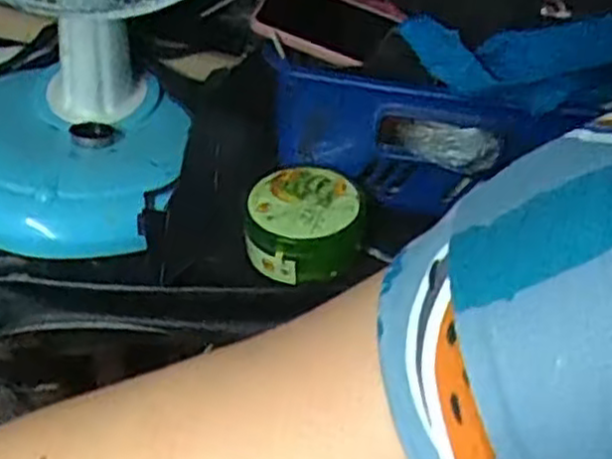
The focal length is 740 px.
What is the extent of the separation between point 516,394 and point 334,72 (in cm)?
47.5

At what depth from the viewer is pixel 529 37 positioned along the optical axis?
58.5 cm

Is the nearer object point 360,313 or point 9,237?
point 360,313

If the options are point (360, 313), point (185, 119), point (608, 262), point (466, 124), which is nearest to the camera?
point (608, 262)

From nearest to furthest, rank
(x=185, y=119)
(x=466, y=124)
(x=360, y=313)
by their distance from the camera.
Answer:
1. (x=360, y=313)
2. (x=466, y=124)
3. (x=185, y=119)

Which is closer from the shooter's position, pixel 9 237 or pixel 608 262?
pixel 608 262

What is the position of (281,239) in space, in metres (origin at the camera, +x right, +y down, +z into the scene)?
(-0.020, 0.008, 0.601)

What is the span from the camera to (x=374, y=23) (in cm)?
68.5

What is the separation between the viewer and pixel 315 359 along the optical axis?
208mm

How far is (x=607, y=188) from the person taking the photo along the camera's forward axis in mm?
175

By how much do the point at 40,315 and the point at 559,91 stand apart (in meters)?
0.450

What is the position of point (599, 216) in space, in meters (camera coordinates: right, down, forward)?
(0.068, -0.003, 0.172)

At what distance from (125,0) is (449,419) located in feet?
1.461

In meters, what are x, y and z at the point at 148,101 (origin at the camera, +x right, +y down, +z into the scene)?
(-0.158, -0.128, 0.743)

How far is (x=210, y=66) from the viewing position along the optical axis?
0.798 metres

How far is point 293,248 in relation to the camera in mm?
603

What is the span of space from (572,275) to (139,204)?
0.494 meters

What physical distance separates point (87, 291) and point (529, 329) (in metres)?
0.505

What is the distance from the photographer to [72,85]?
0.707 m

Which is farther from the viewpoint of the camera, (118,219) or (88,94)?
(88,94)

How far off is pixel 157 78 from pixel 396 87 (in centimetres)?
28.1

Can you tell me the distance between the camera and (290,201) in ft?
2.071

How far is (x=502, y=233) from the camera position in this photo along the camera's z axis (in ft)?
0.612
